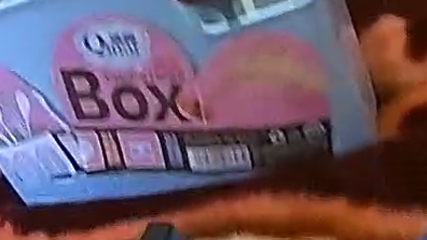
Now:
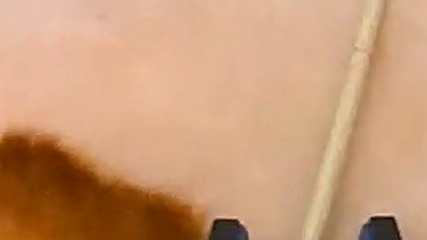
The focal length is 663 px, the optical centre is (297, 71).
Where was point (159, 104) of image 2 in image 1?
out of view
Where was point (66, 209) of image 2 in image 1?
out of view
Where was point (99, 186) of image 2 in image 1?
out of view
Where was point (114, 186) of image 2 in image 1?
out of view
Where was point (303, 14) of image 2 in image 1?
out of view
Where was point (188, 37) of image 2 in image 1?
out of view
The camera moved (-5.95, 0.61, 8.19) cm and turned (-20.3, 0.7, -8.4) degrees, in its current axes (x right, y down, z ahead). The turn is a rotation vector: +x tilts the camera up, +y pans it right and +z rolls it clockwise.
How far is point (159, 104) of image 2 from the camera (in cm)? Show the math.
Match in image 1: out of view, so can't triangulate
Depth ≈ 15.6 cm
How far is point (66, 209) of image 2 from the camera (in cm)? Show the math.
Match in image 1: out of view, so can't triangulate
Depth ≈ 14.4 cm
